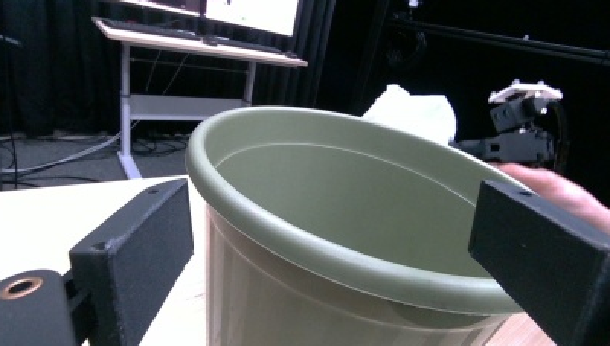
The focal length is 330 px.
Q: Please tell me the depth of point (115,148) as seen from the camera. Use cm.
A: Looks like 214.7 cm.
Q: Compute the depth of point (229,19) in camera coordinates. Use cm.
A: Point (229,19) sits about 202.7 cm away.
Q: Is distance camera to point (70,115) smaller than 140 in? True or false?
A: true
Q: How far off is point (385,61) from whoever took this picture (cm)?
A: Its depth is about 179.9 cm.
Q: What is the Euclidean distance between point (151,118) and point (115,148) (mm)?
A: Just about 378 mm.
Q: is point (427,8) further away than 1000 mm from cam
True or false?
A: true
